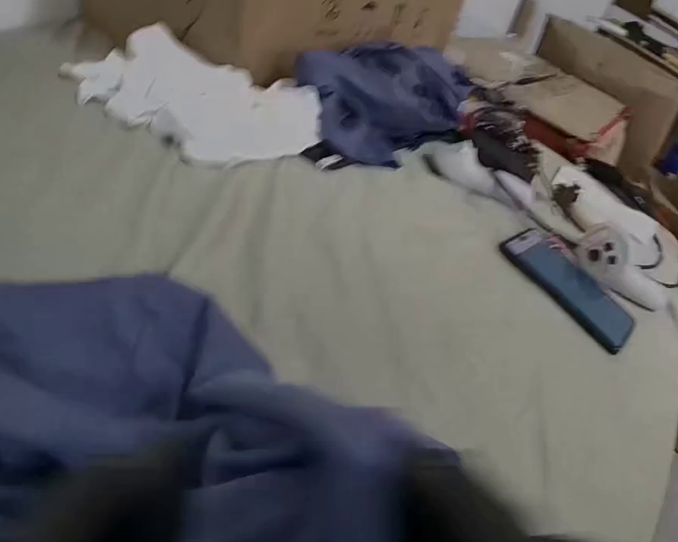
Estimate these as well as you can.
**I need to know: is point [147, 335] nearer the camera than point [575, 10] is? Yes or no?**
yes

**I need to know: is point [449, 223] nearer the camera than point [385, 3] is? Yes or no?**
yes

**I need to know: is point [37, 108] nearer the camera than point [87, 283] is? Yes or no?**
no

**How far is point [260, 361] from where the picture was taken?**
The distance between the camera and point [260, 361] comes out to 245 mm.

